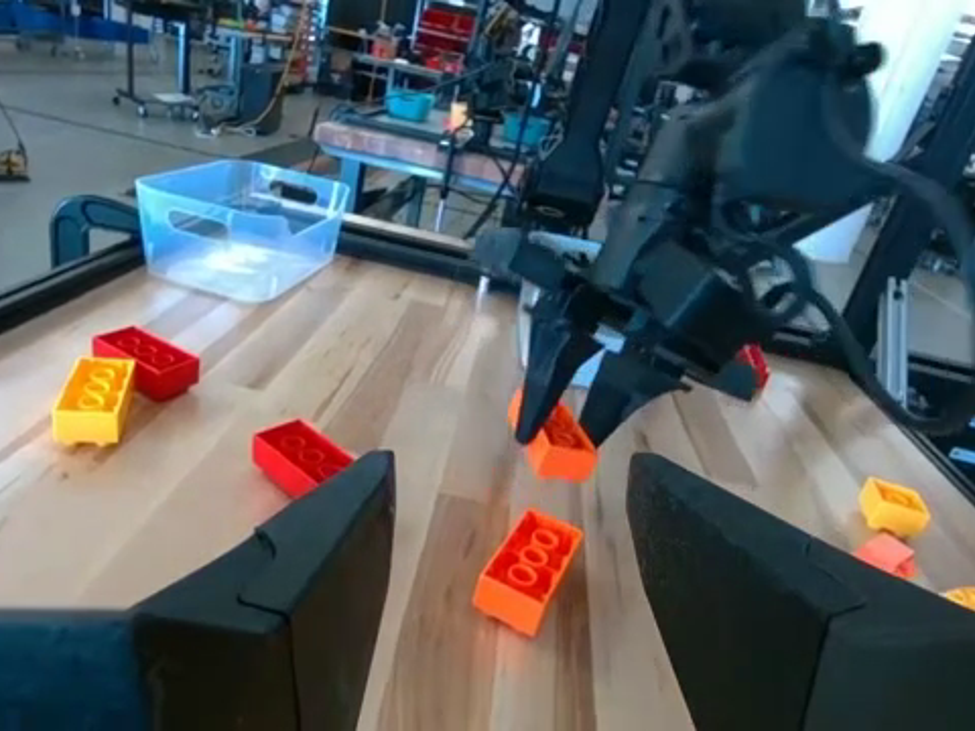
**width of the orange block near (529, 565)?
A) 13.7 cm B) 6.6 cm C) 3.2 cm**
C

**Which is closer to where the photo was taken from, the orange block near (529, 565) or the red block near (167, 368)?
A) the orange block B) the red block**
A

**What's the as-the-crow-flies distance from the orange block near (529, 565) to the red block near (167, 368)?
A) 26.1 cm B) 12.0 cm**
A

